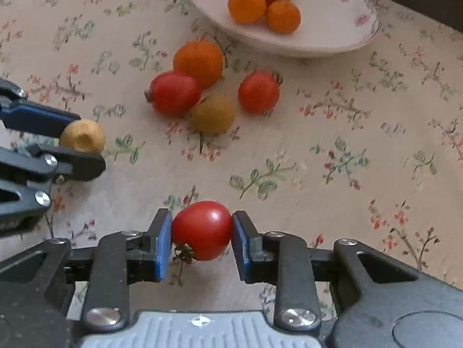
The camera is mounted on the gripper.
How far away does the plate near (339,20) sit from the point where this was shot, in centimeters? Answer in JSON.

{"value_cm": 29.5}

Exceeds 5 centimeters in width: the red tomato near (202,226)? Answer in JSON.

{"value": false}

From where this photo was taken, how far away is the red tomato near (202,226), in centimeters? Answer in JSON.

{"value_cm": 13.3}

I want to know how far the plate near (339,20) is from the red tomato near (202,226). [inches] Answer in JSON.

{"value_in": 10.3}

